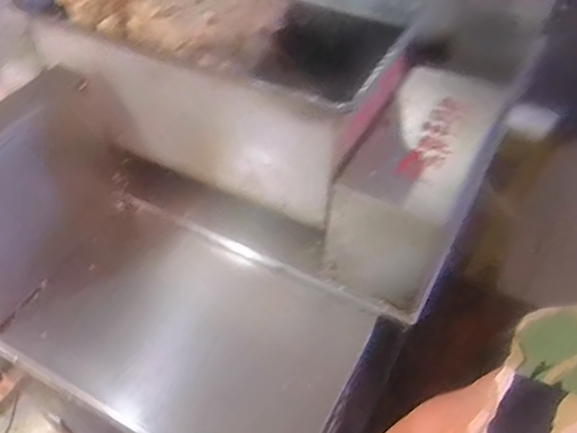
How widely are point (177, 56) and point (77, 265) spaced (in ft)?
1.174

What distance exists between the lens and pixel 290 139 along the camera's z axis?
1.855ft

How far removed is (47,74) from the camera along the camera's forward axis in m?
0.674

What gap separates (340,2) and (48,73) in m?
0.413

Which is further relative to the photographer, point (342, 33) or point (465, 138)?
point (342, 33)

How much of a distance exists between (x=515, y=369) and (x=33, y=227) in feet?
2.153

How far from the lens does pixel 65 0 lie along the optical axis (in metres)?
0.583

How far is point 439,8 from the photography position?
3.832ft

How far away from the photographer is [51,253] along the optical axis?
28.27 inches

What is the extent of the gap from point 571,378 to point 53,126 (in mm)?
680

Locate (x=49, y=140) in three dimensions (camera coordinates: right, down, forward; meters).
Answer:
(-0.337, -0.107, 0.700)

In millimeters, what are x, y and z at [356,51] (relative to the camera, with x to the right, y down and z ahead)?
(93, -227, 730)

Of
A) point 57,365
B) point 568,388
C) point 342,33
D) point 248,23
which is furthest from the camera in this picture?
point 342,33

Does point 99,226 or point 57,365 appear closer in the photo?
point 57,365

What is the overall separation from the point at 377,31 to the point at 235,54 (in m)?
0.217

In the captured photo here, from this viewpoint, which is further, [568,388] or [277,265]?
[277,265]

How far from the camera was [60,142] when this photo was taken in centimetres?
70.4

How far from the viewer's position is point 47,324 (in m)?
0.652

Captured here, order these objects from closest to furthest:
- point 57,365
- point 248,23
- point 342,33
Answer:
point 57,365 < point 248,23 < point 342,33

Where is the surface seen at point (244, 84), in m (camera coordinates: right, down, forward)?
(-0.048, -0.138, 0.543)

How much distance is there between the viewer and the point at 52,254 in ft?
2.357

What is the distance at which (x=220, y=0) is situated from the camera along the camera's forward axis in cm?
63.3

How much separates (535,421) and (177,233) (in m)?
0.559
